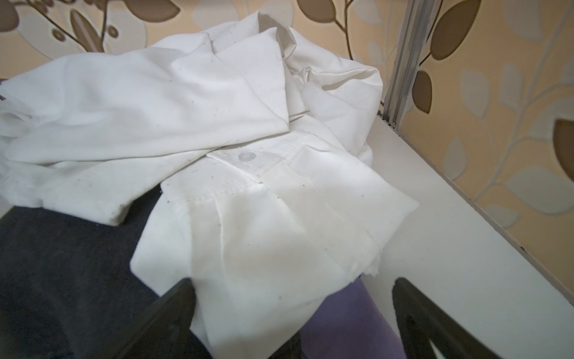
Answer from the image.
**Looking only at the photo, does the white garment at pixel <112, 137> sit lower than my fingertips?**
No.

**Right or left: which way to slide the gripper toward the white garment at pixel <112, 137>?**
Left.

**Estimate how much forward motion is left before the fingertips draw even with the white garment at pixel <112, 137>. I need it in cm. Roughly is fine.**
7 cm.

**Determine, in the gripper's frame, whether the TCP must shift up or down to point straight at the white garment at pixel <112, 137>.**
Up.

